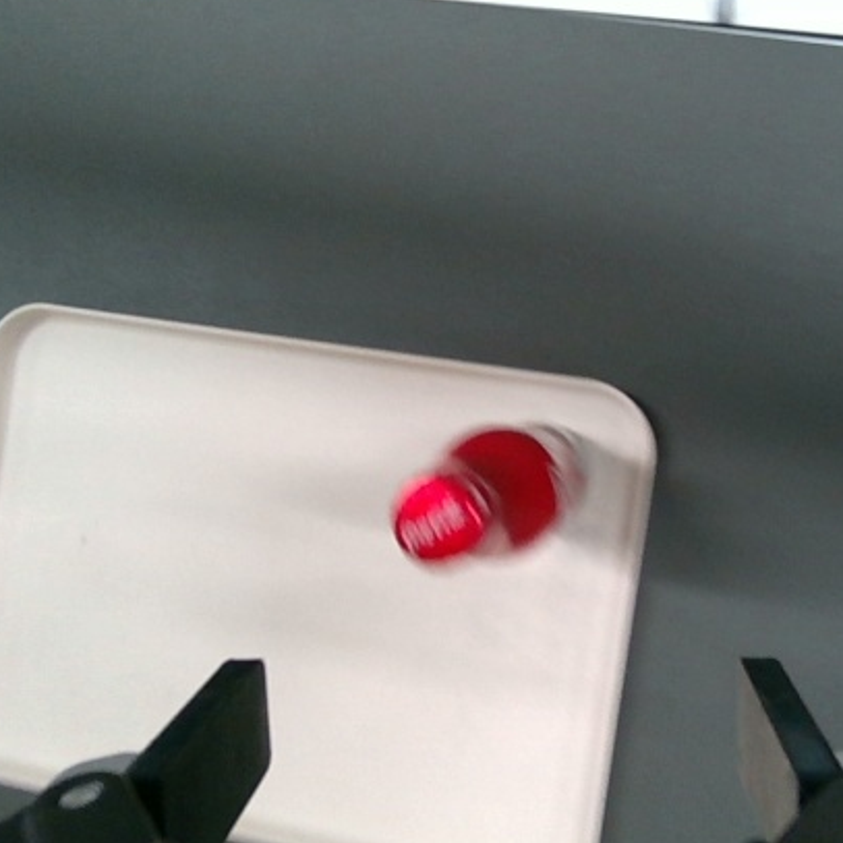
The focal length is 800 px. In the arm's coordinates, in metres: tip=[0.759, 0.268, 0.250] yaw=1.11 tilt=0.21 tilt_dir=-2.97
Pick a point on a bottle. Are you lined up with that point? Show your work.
Bottle: at (477, 504)
Going straight down, the gripper lands at: (590, 523)
Error right in the picture ≈ -0.024 m
Error up in the picture ≈ 0.024 m
Picture right, in the arm's axes = (cos(yaw), sin(yaw)) = (cos(1.11), sin(1.11)) = (0.445, 0.896)
Picture up, in the arm's axes = (-sin(yaw), cos(yaw)) = (-0.896, 0.445)
Move = error right × picture right + error up × picture up = -0.024 × (0.445, 0.896) + 0.024 × (-0.896, 0.445) = (-0.032, -0.011) m
New position = tip + move = (0.759, 0.268) + (-0.032, -0.011) = (0.727, 0.257) m
Distance to move = √((-0.032)² + (-0.011)²) = 0.034 m
Lined up (within 0.02 m)? 0.034 ≥ 0.02, so no
